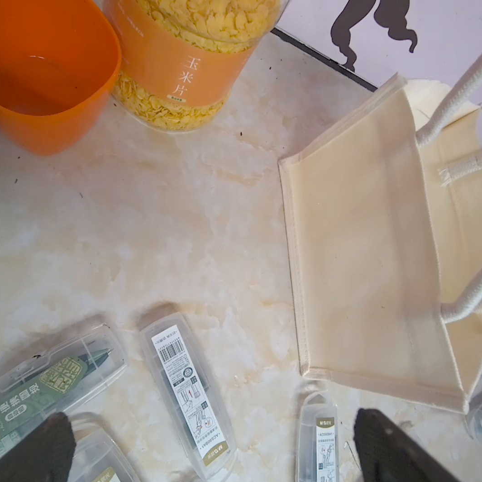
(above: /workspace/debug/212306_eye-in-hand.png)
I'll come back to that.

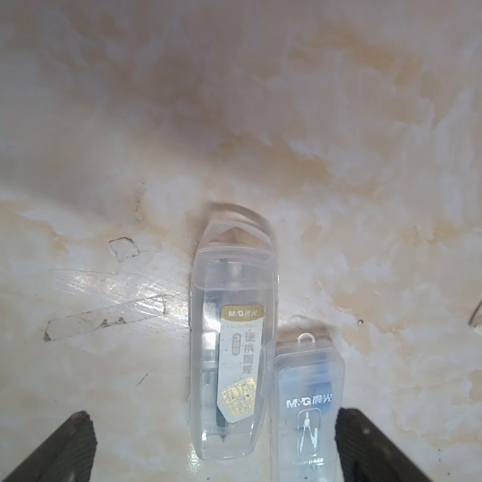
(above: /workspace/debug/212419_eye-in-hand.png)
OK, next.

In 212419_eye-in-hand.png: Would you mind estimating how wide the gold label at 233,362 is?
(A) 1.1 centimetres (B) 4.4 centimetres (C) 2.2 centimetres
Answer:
C
